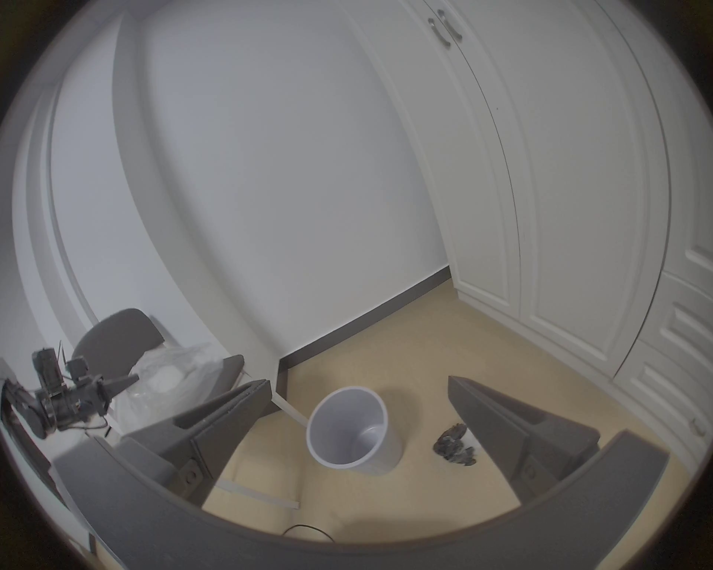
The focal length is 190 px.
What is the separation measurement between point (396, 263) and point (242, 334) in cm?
87.2

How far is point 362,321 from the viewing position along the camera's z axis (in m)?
1.103

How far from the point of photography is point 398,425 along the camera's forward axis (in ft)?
1.868

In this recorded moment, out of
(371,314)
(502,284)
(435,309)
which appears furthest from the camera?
(371,314)

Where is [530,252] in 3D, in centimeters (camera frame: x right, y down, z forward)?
(50.7, -9.6, 43.4)

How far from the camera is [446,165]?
56.9cm

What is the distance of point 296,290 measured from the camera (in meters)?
0.943

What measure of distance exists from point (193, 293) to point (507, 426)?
0.894 metres

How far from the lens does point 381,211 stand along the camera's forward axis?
0.925 meters

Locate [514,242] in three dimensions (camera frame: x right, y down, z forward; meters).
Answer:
(0.484, -0.132, 0.478)

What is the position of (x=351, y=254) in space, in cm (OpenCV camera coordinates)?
(-2.6, -15.5, 95.9)

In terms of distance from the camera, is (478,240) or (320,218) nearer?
(478,240)

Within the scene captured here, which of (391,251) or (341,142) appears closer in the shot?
(341,142)

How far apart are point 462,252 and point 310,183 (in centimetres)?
74.0

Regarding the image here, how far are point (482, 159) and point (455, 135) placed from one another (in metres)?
0.118

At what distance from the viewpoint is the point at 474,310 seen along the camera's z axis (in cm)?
86.6

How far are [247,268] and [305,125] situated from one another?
718mm

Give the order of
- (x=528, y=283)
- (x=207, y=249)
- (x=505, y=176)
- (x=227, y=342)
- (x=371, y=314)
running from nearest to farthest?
(x=505, y=176)
(x=528, y=283)
(x=227, y=342)
(x=207, y=249)
(x=371, y=314)

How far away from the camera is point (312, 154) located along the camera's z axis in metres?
0.754

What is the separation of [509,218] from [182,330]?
1209 millimetres

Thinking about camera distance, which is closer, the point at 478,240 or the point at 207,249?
the point at 478,240

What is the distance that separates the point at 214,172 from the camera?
65.7 cm

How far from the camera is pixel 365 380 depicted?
2.640 feet
